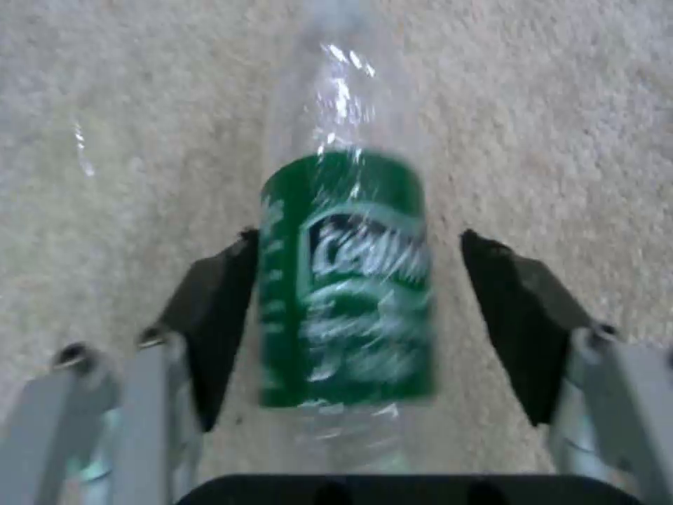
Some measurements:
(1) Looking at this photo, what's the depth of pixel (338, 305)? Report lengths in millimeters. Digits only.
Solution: 103
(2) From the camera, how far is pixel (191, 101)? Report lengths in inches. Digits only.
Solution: 6.4
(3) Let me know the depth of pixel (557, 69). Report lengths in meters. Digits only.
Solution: 0.170
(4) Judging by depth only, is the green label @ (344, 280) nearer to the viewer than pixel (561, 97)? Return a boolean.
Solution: true
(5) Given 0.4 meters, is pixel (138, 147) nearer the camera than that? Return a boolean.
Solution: true
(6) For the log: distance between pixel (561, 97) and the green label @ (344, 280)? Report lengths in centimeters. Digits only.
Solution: 14.0
